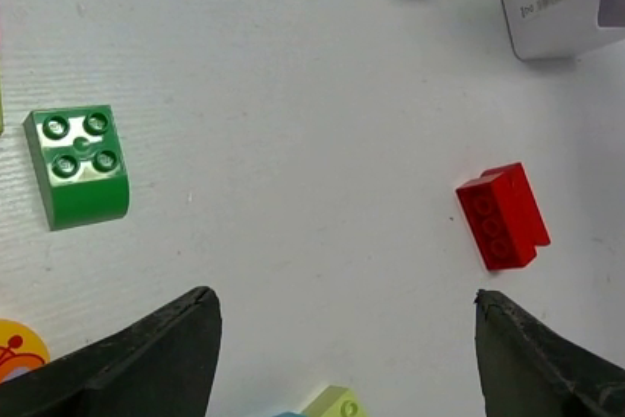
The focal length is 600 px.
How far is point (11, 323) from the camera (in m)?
0.21
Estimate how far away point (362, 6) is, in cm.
37.9
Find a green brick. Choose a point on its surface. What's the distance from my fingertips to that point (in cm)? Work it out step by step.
Where the fingertips would meet: pixel (345, 302), depth: about 14.9 cm
Green brick: pixel (76, 149), depth: about 24.6 cm
Ahead = object depth - fingertip depth = 24.6 - 14.9 = 9.7 cm
Right of the fingertips: about -11.5 cm
Down from the fingertips: about -5.2 cm
Distance = sqrt(ahead^2 + right^2 + down^2) = sqrt(9.7^2 + (-11.5)^2 + (-5.2)^2) = 15.9 cm
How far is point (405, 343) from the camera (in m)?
0.37
